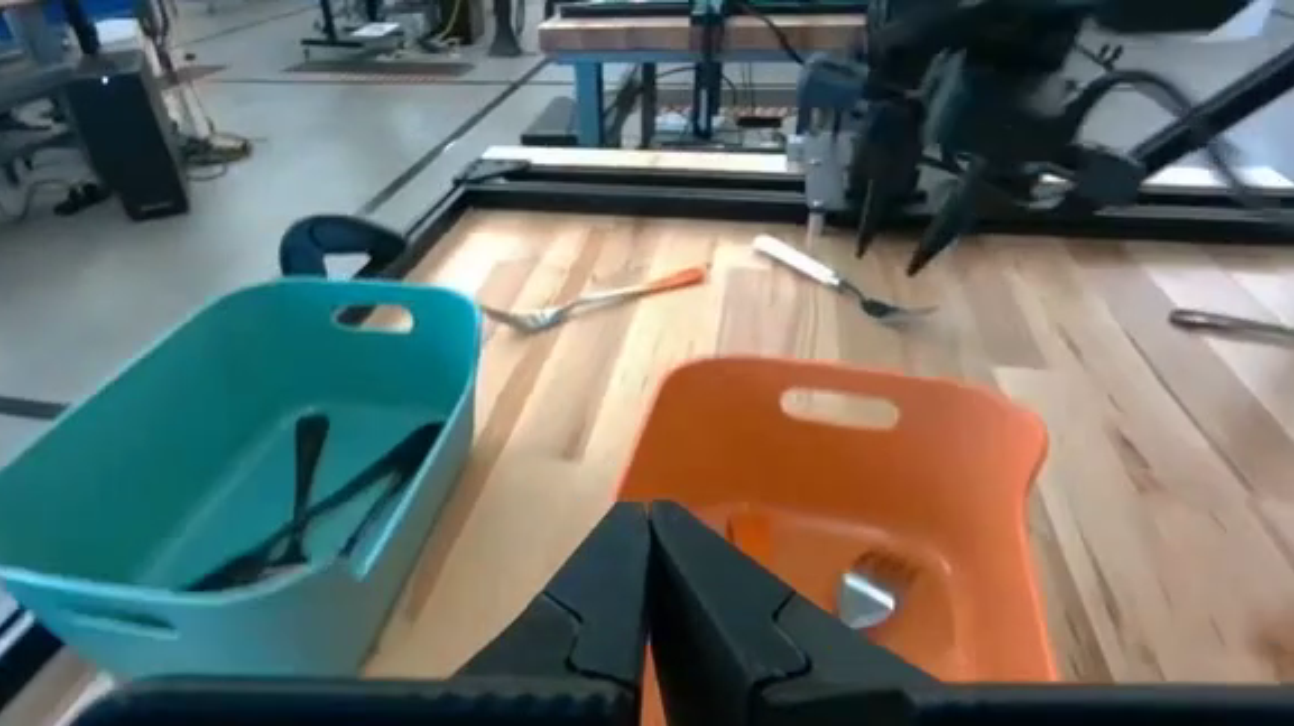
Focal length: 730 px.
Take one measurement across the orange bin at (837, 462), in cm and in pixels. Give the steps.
Actual size: about 14.8 cm
Edges: (676, 371), (1033, 573)
Size in the image = sqrt((1033 - 676)^2 + (573 - 371)^2) = 410 px
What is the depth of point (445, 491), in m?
0.352
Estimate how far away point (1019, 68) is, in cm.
35.2
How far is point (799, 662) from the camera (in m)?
0.060
